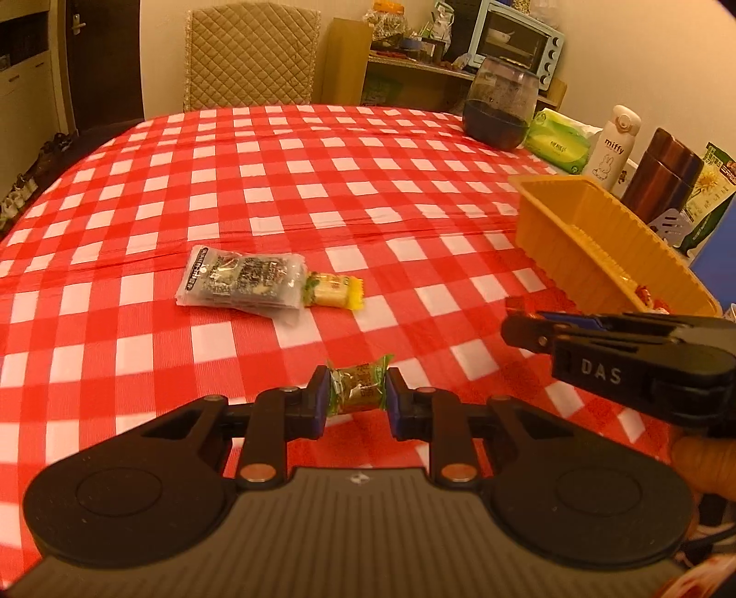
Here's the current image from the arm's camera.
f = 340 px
In camera coordinates, the yellow candy at 334,292 has a depth of 9.1 inches.
The distance between the camera and the point at 416,95 comes out to 52.0 inches.
From where the picture was taken, the quilted chair at 250,60 is about 34.0 inches away.
The segment joining the quilted chair at 250,60 and the yellow candy at 334,292 has a length of 39.9 inches.
The range offset of the point at 432,183 beyond the green-wrapped candy at 358,387 is 9.9 inches.
Straight-line distance, the green-wrapped candy at 358,387 to the point at 609,141: 24.3 inches.
In camera coordinates, the point at 197,190 has a depth of 12.2 inches.
